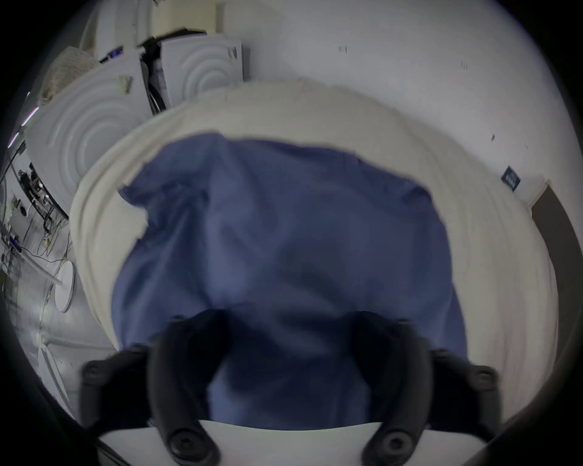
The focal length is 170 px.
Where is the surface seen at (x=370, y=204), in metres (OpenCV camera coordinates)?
(0.090, -0.034, 0.183)

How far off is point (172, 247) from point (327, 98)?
2.083 ft

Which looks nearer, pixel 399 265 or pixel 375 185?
pixel 399 265

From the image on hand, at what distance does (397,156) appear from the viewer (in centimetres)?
25.7

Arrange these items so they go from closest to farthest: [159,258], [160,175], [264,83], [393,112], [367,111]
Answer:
[159,258] < [160,175] < [367,111] < [393,112] < [264,83]

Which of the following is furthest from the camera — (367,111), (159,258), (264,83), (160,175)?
(264,83)

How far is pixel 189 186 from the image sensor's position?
17.4 cm

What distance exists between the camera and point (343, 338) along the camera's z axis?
11.2 centimetres

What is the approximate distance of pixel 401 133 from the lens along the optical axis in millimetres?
342

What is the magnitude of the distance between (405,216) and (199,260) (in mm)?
229

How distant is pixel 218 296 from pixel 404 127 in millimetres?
600

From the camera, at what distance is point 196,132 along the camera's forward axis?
275 millimetres

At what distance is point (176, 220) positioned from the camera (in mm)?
155

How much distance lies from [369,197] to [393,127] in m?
0.353

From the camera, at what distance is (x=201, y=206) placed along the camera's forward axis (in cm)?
16.3

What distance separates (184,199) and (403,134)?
490 millimetres

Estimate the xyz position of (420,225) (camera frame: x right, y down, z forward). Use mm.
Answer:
(159, -11, 176)

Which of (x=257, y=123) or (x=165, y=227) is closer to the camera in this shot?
(x=165, y=227)

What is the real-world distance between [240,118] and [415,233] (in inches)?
14.98

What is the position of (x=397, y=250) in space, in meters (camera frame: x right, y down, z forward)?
(0.109, 0.017, 0.157)

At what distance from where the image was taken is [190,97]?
1.923 ft

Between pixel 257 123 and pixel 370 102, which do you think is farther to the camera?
pixel 370 102

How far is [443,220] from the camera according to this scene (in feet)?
0.588
